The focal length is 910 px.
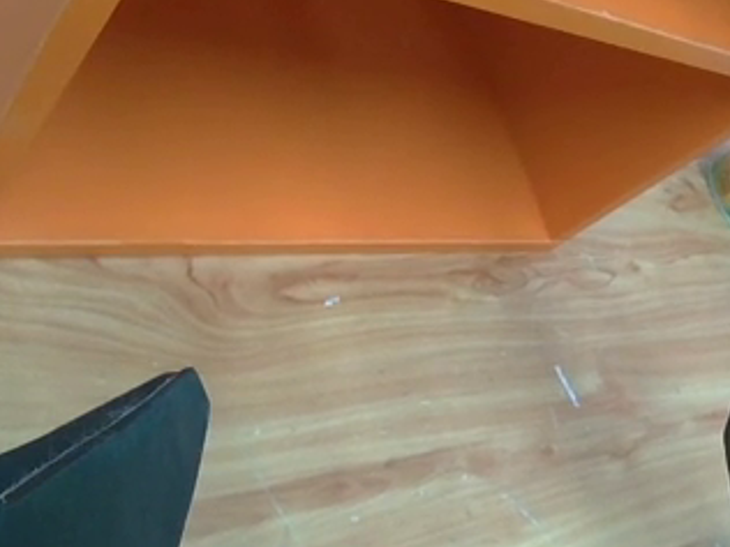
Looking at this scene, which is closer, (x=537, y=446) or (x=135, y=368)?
(x=135, y=368)

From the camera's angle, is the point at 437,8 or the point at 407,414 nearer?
the point at 407,414

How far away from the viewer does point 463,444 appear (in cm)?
43.9

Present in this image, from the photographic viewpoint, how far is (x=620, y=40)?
32.2 cm

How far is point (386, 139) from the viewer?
1.602 ft

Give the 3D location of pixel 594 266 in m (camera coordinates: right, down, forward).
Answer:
(0.148, -0.004, 0.571)

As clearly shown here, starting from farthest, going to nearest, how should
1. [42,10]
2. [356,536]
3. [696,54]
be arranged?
[356,536], [696,54], [42,10]

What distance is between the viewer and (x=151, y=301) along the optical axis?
1.239 feet

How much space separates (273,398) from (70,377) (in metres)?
0.08

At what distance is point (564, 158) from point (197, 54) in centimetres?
21.9

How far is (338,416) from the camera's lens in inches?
15.90

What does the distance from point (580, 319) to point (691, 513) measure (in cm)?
13.4

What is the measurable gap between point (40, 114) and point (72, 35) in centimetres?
3.6

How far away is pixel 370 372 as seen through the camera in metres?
0.43

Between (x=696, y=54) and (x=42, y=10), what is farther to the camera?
(x=696, y=54)

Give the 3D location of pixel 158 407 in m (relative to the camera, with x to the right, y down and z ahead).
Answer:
(-0.029, 0.019, 0.134)

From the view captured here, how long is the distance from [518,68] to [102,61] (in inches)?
10.11

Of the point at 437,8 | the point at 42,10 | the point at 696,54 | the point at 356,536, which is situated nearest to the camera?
the point at 42,10

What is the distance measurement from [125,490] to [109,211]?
0.26 meters

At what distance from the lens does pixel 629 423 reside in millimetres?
521

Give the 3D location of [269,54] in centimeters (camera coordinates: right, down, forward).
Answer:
(-4.7, -11.0, 46.6)

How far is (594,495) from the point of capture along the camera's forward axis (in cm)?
47.8

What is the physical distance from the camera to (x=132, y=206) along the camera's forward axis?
0.38m
